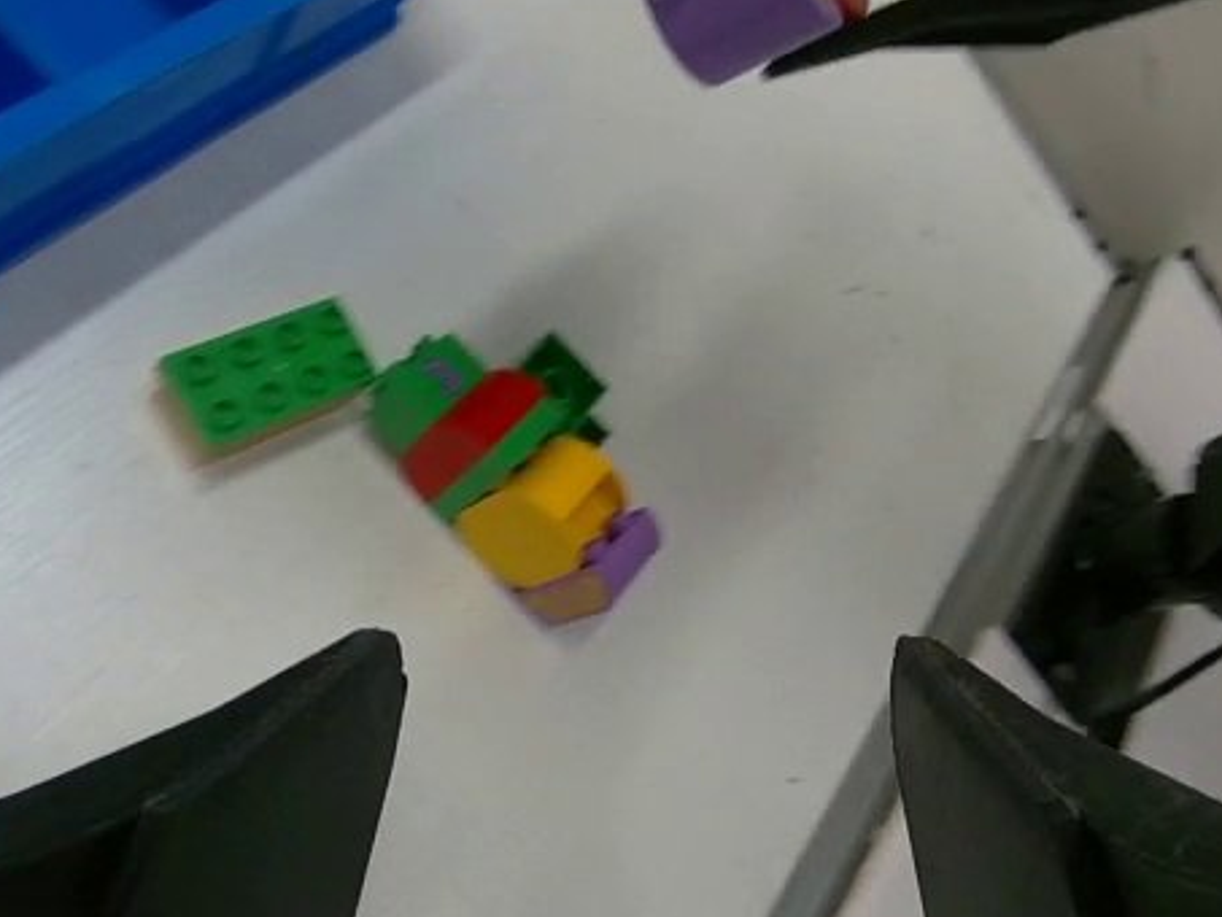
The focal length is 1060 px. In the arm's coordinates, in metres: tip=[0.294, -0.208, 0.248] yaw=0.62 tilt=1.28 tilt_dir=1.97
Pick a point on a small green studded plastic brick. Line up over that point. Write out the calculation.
Small green studded plastic brick: at (252, 381)
Spot straight below the gripper: (226, 784)
Error right in the image: about -0.015 m (measured parallel to the ground, though from here the point appears right of the landing spot)
Error up in the image: about 0.123 m
Image right, in the arm's axes = (cos(yaw), sin(yaw)) = (cos(0.62), sin(0.62)) = (0.814, 0.581)
Image up, in the arm's axes = (-sin(yaw), cos(yaw)) = (-0.581, 0.814)
Move = error right * image right + error up * image up = -0.015 * (0.814, 0.581) + 0.123 * (-0.581, 0.814) = (-0.084, 0.091) m
New position = tip + move = (0.294, -0.208) + (-0.084, 0.091) = (0.210, -0.117) m
Length of the move = sqrt((-0.084)^2 + 0.091^2) = 0.124 m
Lined up before the move (within 0.02 m)? 0.124 >= 0.02, so no
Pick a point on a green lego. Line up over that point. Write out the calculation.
Green lego: at (419, 387)
Spot straight below the gripper: (226, 784)
Error right in the image: about 0.034 m
Error up in the image: about 0.129 m
Image right, in the arm's axes = (cos(yaw), sin(yaw)) = (cos(0.62), sin(0.62)) = (0.814, 0.581)
Image up, in the arm's axes = (-sin(yaw), cos(yaw)) = (-0.581, 0.814)
Move = error right * image right + error up * image up = 0.034 * (0.814, 0.581) + 0.129 * (-0.581, 0.814) = (-0.047, 0.125) m
New position = tip + move = (0.294, -0.208) + (-0.047, 0.125) = (0.247, -0.083) m
Length of the move = sqrt((-0.047)^2 + 0.125^2) = 0.134 m
Lined up before the move (within 0.02 m)? 0.134 >= 0.02, so no
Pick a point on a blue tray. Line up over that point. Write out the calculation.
Blue tray: at (95, 22)
Spot straight below the gripper: (226, 784)
Error right in the image: about -0.079 m
Error up in the image: about 0.248 m
Image right, in the arm's axes = (cos(yaw), sin(yaw)) = (cos(0.62), sin(0.62)) = (0.814, 0.581)
Image up, in the arm's axes = (-sin(yaw), cos(yaw)) = (-0.581, 0.814)
Move = error right * image right + error up * image up = -0.079 * (0.814, 0.581) + 0.248 * (-0.581, 0.814) = (-0.208, 0.156) m
New position = tip + move = (0.294, -0.208) + (-0.208, 0.156) = (0.086, -0.052) m
Length of the move = sqrt((-0.208)^2 + 0.156^2) = 0.260 m
Lined up before the move (within 0.02 m)? 0.260 >= 0.02, so no
